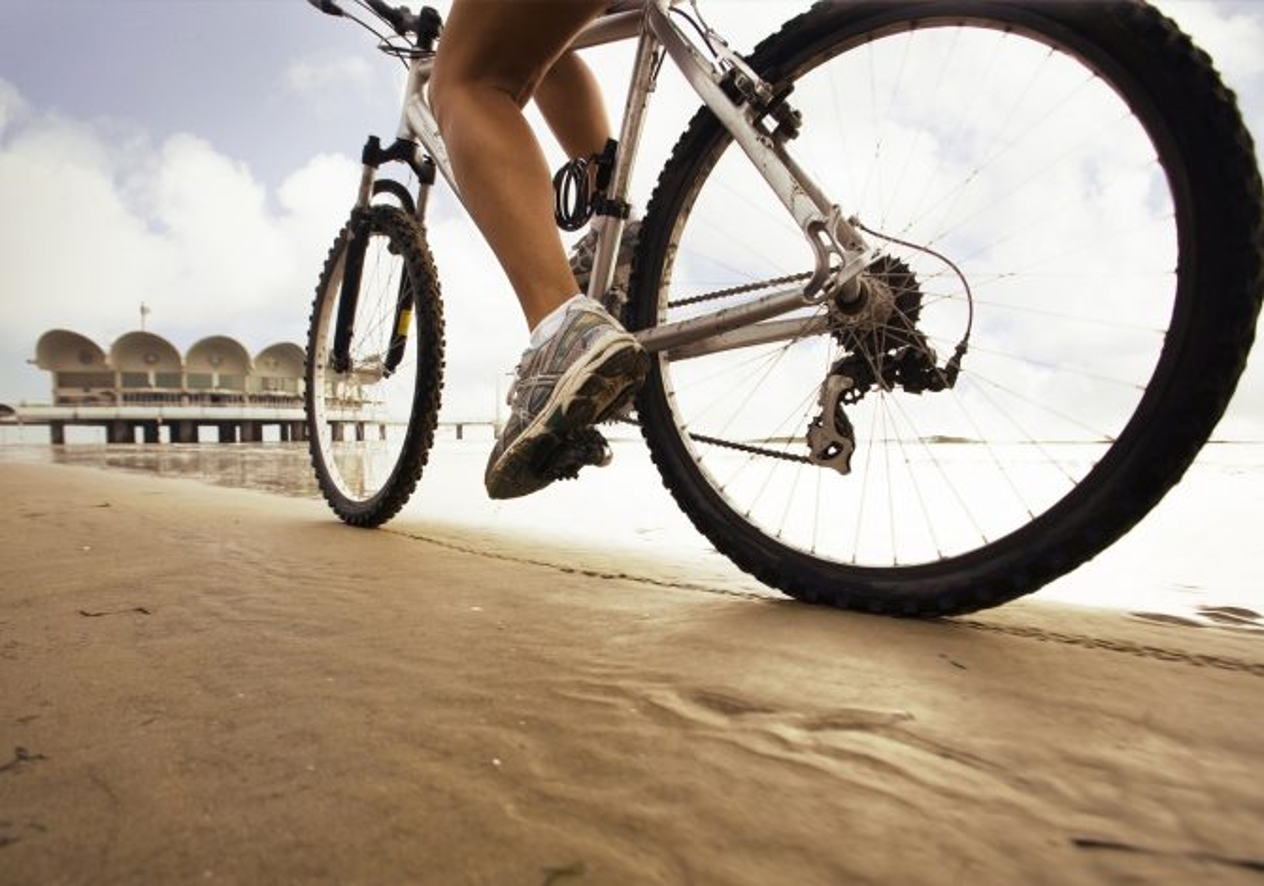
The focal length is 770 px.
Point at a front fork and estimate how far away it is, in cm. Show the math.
Pixel: (361, 247)
Endpoints: (348, 372), (397, 140)
Size in pixels = sqrt((397 - 348)^2 + (372 - 140)^2) = 237 px
Real size: about 43.6 cm
Distance = focal length * real size / size in pixels = 770 * 43.6 / 237 = 141.7 cm
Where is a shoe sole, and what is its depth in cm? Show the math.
Pixel: (570, 413)
Endpoints: (491, 496), (636, 344)
Size in pixels = sqrt((636 - 491)^2 + (496 - 344)^2) = 210 px
Real size: about 21.0 cm
Distance = focal length * real size / size in pixels = 770 * 21.0 / 210 = 77.0 cm
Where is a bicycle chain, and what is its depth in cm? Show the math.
Pixel: (731, 443)
Endpoints: (614, 419), (810, 462)
Size in pixels = sqrt((810 - 614)^2 + (462 - 419)^2) = 201 px
Real size: about 24.6 cm
Distance = focal length * real size / size in pixels = 770 * 24.6 / 201 = 94.2 cm
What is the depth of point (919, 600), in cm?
73.6
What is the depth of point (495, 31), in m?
0.838
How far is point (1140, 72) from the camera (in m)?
0.683
